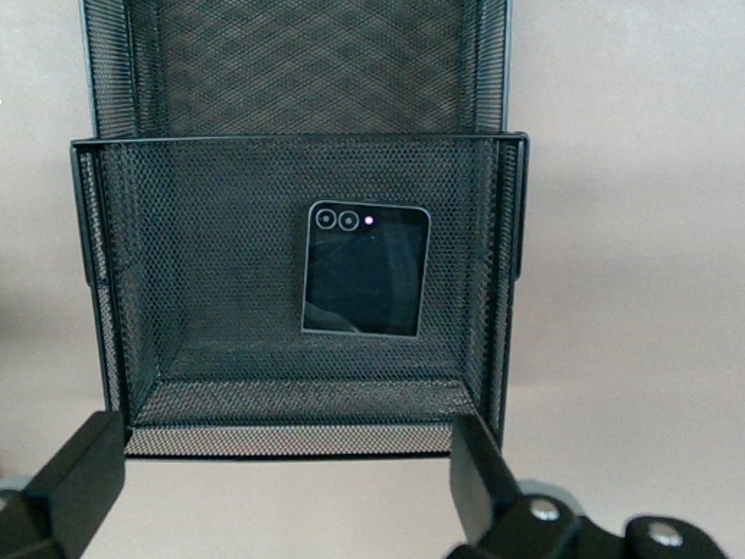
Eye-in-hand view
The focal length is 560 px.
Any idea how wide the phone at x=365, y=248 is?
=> 7.1 centimeters, roughly.
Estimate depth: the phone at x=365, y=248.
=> 33.1 centimeters.
